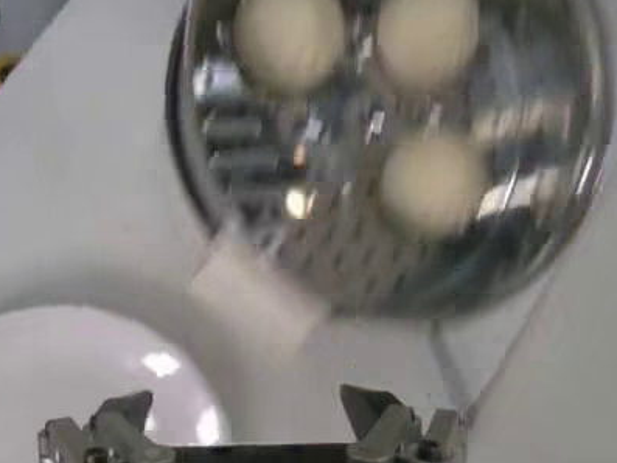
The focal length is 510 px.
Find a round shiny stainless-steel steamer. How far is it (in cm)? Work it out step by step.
Location: (285, 157)
Endpoints: (182, 156), (602, 156)
Apparent span = 602 - 182 = 420 px
Actual span ~ 27.8 cm
Depth = focal length * actual span / apparent span = 510 * 27.8 / 420 = 33.8 cm
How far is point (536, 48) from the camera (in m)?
0.379
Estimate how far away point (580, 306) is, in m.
0.575
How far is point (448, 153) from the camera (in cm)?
35.4
